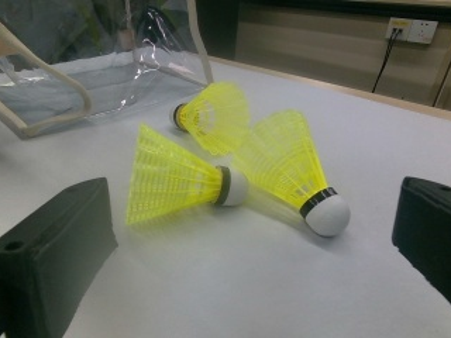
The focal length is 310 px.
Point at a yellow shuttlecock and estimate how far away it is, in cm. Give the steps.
Location: (276, 158)
Opposite edges: (254, 127), (348, 214)
Span in the image = √((348 - 254)² + (214 - 127)²) = 128 px
Real span ≈ 8.1 cm
Distance = focal length × real span / span in the image = 310 × 8.1 / 128 = 19.6 cm
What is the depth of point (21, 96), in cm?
38.3
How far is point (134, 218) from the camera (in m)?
0.18
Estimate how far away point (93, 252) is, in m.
0.07
